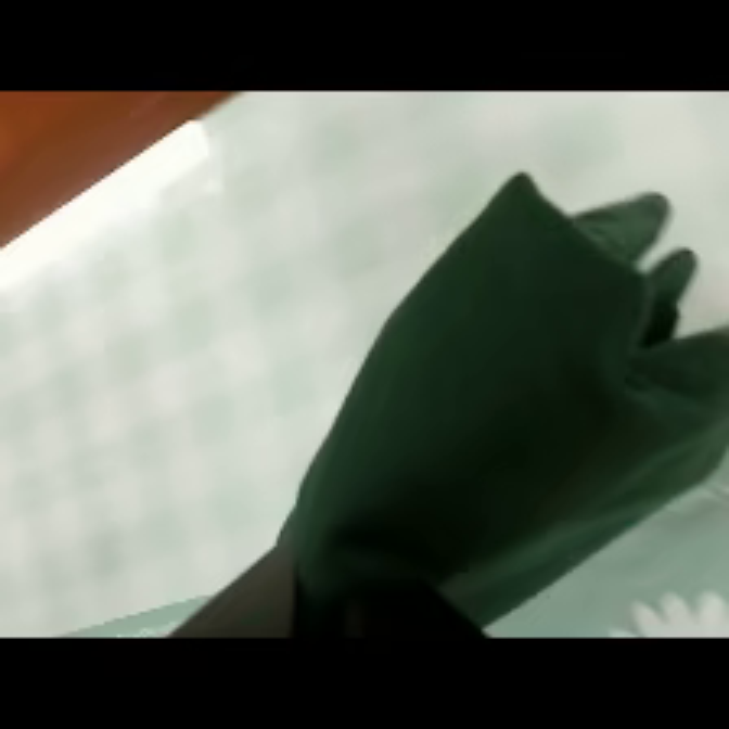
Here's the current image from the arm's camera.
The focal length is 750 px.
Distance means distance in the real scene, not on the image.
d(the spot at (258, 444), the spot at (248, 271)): 14.1cm
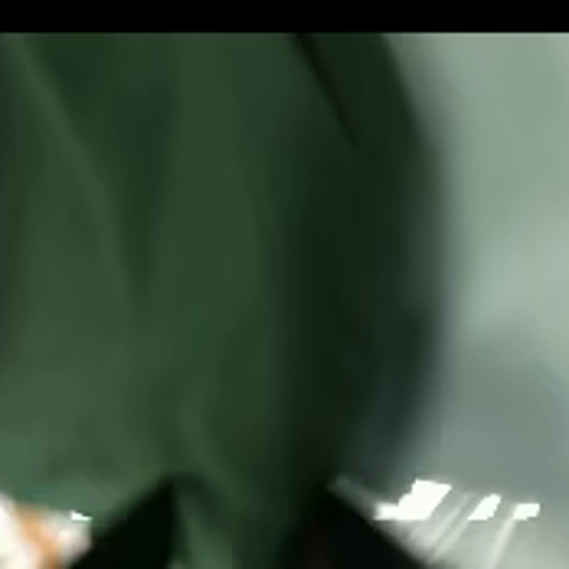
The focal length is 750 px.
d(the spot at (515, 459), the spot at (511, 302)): 3.5cm
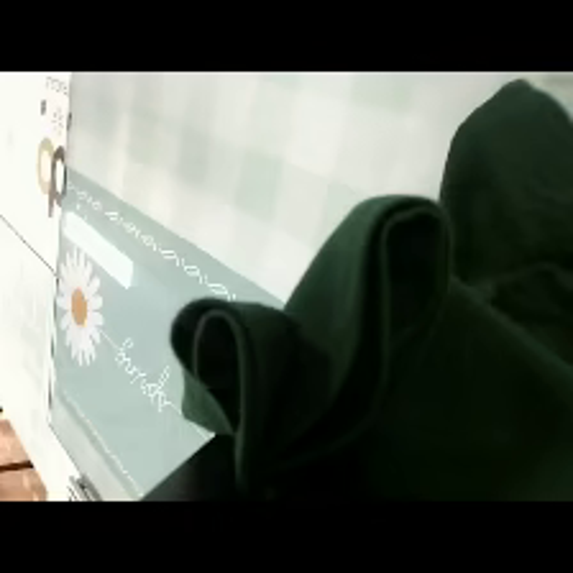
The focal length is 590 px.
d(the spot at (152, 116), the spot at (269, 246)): 17.8cm
